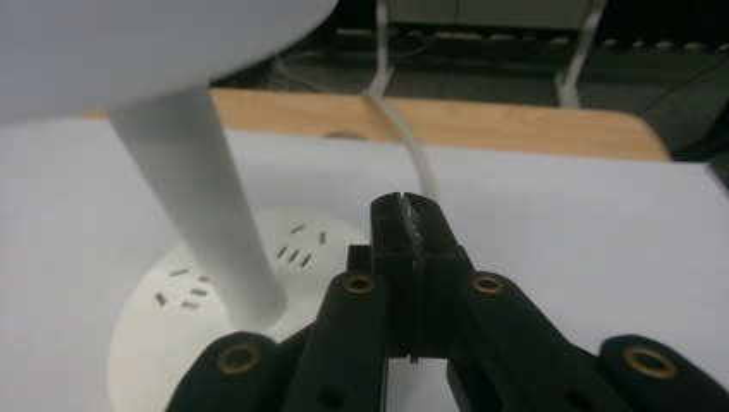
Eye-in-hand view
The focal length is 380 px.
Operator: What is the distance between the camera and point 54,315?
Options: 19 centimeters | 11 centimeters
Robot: 19 centimeters
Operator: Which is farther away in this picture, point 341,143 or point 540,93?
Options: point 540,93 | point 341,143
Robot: point 540,93
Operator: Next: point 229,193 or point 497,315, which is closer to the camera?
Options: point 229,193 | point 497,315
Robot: point 497,315
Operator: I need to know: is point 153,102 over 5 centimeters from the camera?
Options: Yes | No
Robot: Yes
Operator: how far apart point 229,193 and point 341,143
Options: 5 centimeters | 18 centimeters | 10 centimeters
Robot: 18 centimeters
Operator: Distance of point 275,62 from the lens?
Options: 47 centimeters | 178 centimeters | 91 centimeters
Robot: 178 centimeters
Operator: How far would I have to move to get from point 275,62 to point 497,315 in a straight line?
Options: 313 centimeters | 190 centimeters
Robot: 190 centimeters
